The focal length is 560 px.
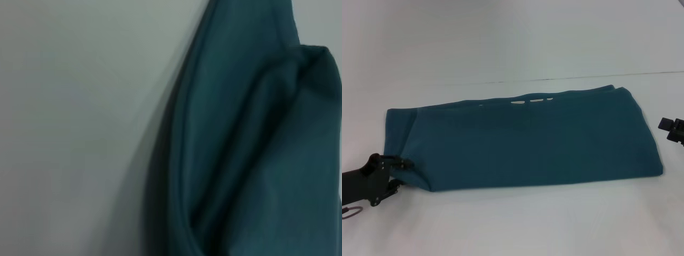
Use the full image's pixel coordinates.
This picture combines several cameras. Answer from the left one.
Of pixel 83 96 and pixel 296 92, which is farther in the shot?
pixel 296 92

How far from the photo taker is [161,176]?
199mm

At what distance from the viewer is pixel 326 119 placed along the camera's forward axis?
26.3 centimetres

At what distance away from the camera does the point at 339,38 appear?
45.4 centimetres

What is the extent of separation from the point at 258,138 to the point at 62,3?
13.1 centimetres

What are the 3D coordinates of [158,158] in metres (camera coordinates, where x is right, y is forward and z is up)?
(-0.004, 0.196, -0.011)

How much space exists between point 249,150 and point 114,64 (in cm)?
9.5

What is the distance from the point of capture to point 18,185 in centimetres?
13.2

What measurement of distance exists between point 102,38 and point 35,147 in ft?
0.13

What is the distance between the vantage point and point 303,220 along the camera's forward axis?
24.1 centimetres

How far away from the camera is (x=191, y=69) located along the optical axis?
0.21m

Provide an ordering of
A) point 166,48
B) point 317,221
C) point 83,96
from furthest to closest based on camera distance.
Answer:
point 317,221 > point 166,48 > point 83,96

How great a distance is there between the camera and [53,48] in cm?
13.9

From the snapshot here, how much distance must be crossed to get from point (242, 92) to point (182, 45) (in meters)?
0.06

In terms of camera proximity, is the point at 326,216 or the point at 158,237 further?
the point at 326,216

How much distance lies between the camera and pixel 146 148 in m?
0.19

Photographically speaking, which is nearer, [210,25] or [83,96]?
[83,96]

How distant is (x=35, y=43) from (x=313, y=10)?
277 mm

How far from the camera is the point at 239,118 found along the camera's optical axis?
25.1 cm

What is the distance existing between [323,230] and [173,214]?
82mm

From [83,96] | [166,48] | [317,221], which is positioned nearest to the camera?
[83,96]

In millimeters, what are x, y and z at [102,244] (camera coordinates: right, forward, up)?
(-21, 168, -35)

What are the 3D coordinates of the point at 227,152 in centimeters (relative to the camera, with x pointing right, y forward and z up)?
(2.4, 23.8, -1.0)
